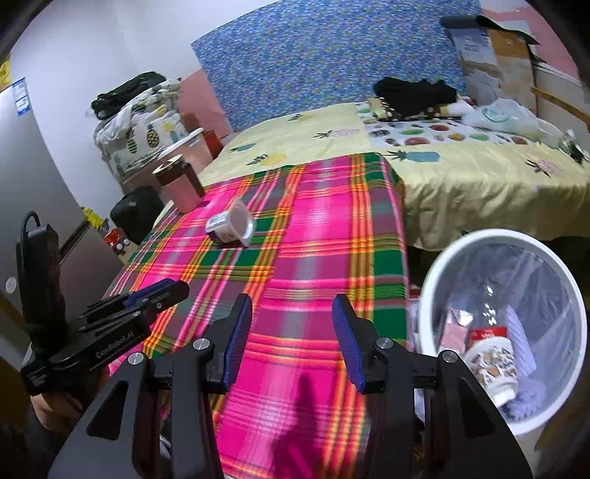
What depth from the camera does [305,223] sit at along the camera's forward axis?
0.338m

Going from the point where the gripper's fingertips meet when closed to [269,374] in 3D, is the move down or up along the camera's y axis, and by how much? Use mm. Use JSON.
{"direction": "down", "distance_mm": 85}

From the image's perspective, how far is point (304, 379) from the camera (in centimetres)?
17.4

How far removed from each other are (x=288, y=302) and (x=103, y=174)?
148.2 centimetres

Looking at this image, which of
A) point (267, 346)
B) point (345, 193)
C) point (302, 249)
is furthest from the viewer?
point (345, 193)

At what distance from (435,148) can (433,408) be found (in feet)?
2.382

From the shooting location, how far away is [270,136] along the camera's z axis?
110.6 cm

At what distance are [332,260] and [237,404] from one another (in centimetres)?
19.2

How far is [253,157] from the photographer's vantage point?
922 mm

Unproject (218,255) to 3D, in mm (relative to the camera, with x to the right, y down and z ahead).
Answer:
(-115, 17, 352)

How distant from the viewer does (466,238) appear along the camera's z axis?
0.207m

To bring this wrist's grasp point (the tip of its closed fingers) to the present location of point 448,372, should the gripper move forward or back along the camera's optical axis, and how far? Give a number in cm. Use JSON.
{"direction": "back", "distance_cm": 7.9}

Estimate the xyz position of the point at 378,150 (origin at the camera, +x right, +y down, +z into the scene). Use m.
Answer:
(0.276, -0.294, 0.624)

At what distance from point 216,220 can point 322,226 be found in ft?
0.533

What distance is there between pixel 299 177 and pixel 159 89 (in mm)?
1058

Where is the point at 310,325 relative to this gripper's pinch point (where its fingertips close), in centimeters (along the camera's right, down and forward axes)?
(2.0, 4.4, 8.6)

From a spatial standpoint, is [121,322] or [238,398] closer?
[121,322]

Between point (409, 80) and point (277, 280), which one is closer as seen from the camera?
point (277, 280)

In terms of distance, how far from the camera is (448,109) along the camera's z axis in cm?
68.1

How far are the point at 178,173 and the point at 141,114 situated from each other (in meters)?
0.758

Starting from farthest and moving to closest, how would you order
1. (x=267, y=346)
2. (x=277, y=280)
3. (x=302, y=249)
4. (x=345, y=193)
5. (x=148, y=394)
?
(x=345, y=193) > (x=302, y=249) > (x=277, y=280) > (x=267, y=346) > (x=148, y=394)

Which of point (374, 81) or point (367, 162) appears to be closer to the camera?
point (367, 162)

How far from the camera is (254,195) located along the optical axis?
0.465m

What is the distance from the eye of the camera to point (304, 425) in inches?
5.60

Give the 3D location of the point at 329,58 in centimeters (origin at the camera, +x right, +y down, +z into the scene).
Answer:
(23.3, -107.9, 96.6)

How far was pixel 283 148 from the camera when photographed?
2.897ft

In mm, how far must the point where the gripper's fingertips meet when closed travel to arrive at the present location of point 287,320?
107
